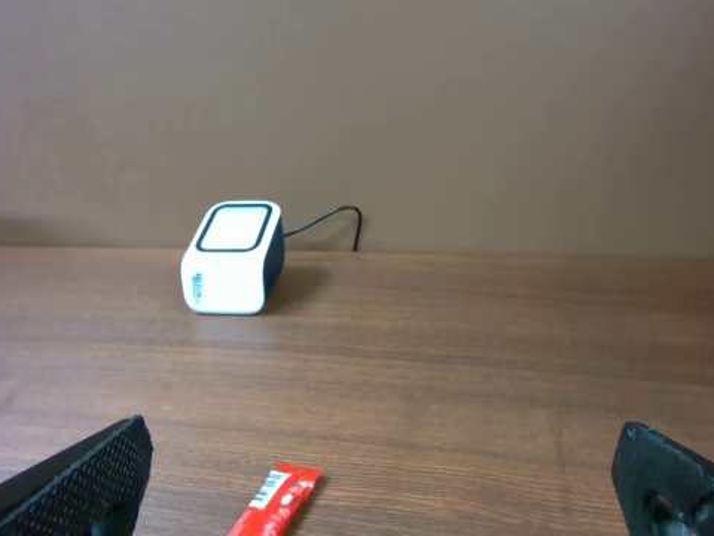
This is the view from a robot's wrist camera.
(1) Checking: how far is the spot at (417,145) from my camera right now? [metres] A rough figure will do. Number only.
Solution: 0.57
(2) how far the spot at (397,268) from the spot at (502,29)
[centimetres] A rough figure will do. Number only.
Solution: 29
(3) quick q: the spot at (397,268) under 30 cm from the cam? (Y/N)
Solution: N
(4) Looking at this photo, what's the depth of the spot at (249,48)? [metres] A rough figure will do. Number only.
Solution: 0.56
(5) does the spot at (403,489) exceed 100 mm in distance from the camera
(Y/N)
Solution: Y
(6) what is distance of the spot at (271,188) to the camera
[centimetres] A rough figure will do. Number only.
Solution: 64
